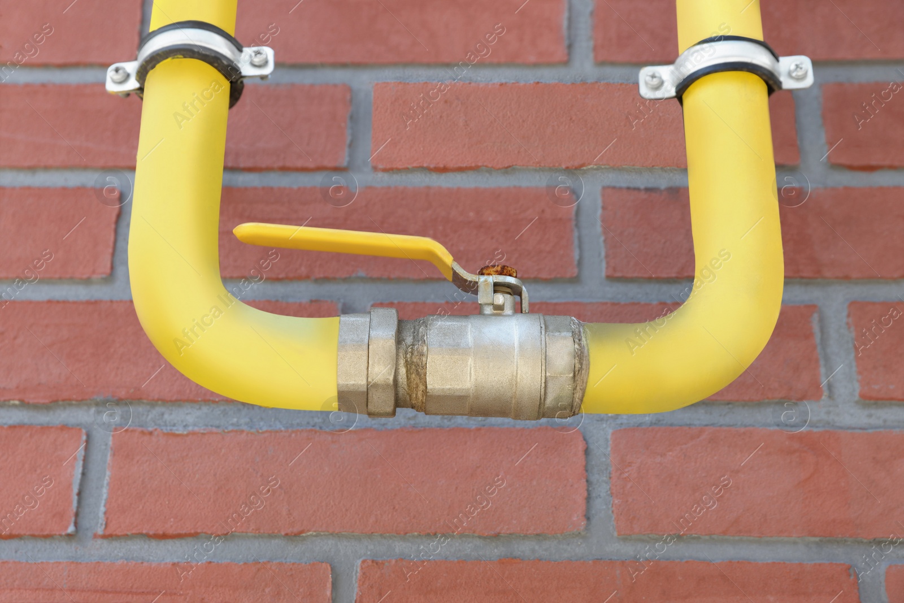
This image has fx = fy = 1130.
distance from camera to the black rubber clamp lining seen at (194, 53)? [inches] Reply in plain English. About 17.5 in.
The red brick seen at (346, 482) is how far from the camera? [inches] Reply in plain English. About 20.6 in.
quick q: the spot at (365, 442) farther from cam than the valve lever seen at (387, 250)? Yes
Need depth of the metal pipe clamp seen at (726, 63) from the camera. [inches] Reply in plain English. 17.5 in from the camera.
